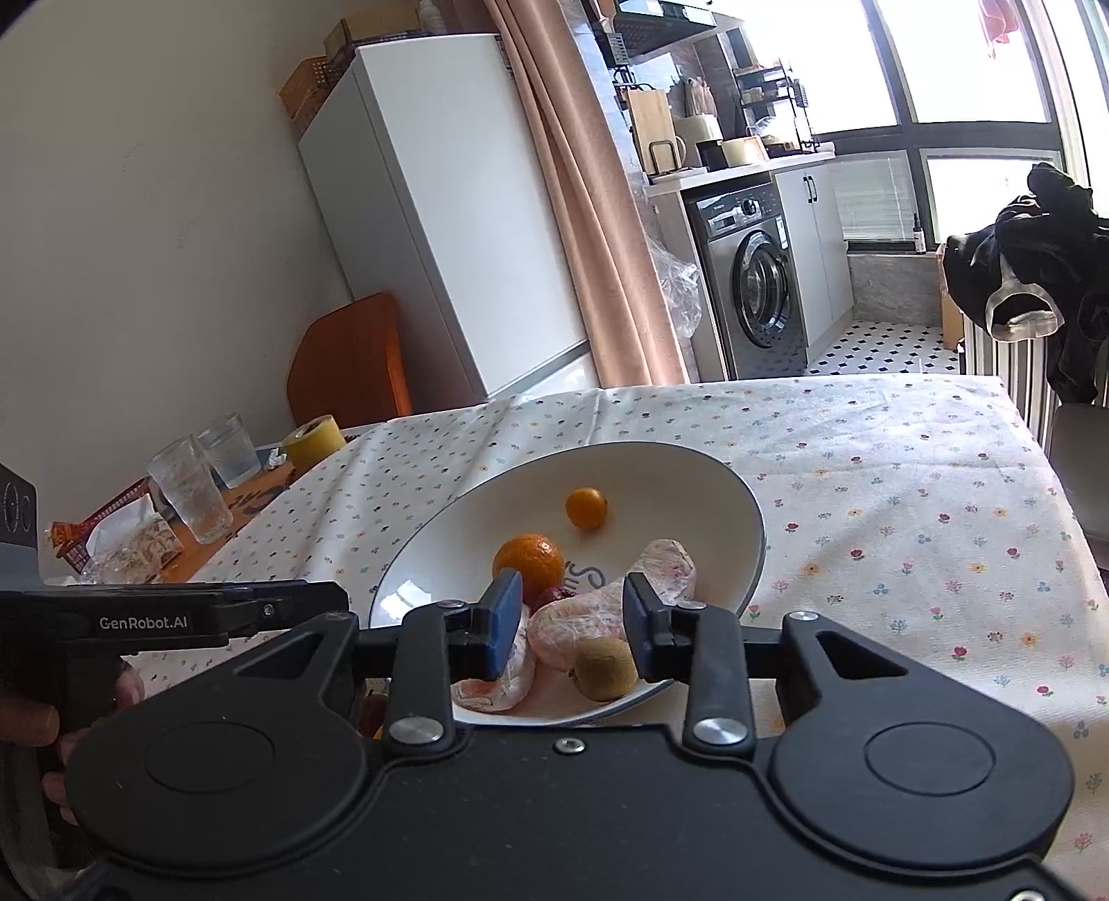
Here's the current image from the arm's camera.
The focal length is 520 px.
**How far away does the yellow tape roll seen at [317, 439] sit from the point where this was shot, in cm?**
60 cm

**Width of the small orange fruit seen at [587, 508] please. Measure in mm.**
25 mm

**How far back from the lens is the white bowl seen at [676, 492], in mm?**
287 mm

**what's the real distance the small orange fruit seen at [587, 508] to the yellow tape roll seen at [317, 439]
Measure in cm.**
44 cm

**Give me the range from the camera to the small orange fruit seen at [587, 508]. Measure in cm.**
30 cm

